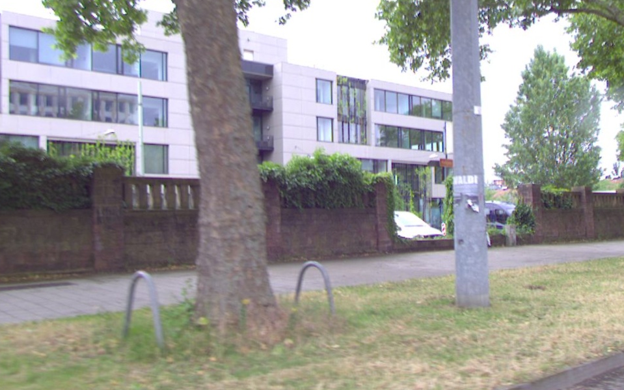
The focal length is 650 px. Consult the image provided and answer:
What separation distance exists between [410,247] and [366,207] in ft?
7.74

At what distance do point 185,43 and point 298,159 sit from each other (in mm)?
12946

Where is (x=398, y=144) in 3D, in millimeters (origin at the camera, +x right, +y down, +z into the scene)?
(9797, -5402, 72279)

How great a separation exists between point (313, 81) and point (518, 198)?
39.5 metres

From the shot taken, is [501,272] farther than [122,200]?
No

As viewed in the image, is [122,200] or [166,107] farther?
[166,107]

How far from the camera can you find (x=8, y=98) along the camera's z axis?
170ft

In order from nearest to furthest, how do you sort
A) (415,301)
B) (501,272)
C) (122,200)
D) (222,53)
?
(222,53) < (415,301) < (501,272) < (122,200)

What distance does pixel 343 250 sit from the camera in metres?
20.0

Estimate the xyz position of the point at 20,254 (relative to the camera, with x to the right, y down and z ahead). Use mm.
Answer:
(-6256, 1237, 14045)

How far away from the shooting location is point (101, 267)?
15.0 m

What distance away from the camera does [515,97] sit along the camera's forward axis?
5592 centimetres

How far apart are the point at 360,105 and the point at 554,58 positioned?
852 inches

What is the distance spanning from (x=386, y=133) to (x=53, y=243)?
64.5 meters

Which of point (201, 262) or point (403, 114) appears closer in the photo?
point (201, 262)

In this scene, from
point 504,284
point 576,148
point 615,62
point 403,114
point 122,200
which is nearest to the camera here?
point 504,284

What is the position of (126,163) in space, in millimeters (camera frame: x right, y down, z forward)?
(-4423, -717, 15561)

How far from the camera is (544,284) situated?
450 inches

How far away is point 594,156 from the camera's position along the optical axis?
49.8 m

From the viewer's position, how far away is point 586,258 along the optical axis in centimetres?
1745

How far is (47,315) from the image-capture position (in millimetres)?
8620

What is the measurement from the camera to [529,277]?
41.5 ft

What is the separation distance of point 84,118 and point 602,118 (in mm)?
41040
